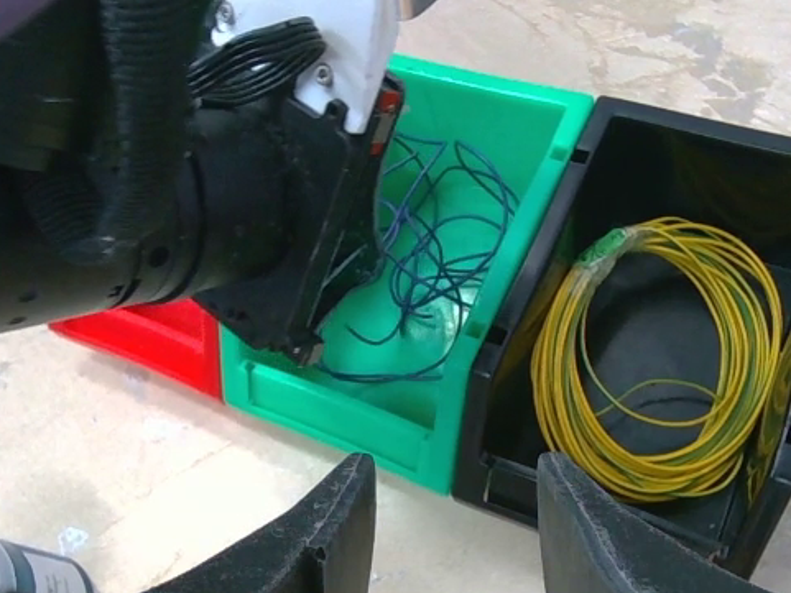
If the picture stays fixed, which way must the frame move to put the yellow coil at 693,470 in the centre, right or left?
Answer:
right
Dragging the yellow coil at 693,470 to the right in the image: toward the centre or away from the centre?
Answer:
away from the centre
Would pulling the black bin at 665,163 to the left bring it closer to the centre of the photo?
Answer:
yes
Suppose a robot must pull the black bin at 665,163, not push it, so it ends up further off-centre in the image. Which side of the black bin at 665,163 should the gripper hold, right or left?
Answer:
right
